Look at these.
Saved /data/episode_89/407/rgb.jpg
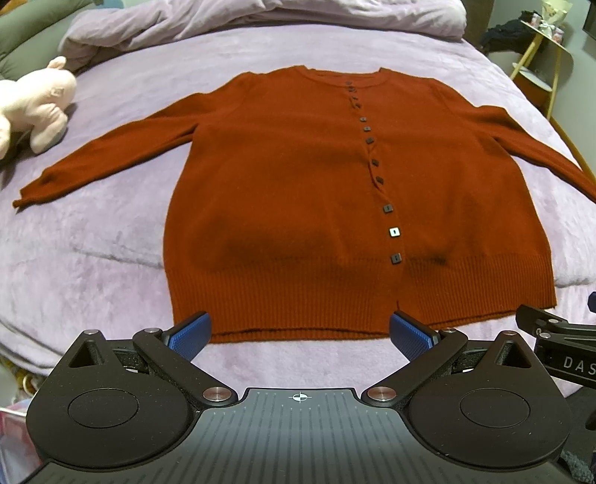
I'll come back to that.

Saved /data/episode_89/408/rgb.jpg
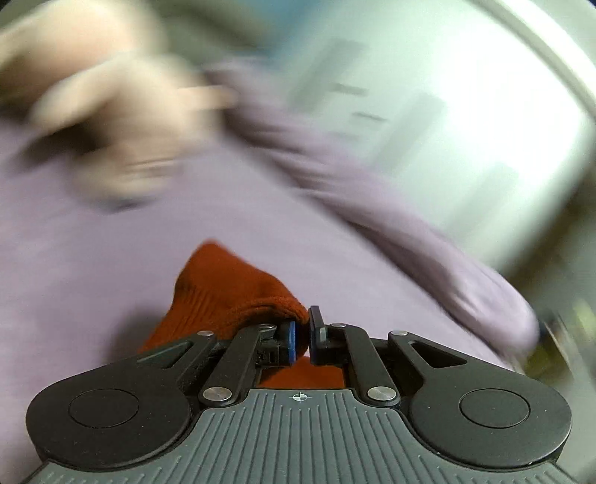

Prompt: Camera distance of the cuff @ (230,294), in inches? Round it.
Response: 6

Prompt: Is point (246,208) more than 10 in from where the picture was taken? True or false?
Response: True.

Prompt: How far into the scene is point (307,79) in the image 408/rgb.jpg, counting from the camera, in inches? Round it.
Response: 77

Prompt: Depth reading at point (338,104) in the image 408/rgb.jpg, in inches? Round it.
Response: 77

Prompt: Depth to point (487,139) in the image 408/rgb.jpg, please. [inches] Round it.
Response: 64

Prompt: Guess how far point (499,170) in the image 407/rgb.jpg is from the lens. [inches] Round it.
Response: 12

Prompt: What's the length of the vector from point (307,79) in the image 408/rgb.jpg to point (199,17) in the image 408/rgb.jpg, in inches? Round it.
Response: 51

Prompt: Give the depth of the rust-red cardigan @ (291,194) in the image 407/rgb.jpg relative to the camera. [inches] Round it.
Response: 12

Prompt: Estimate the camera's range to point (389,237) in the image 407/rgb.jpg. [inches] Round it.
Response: 10

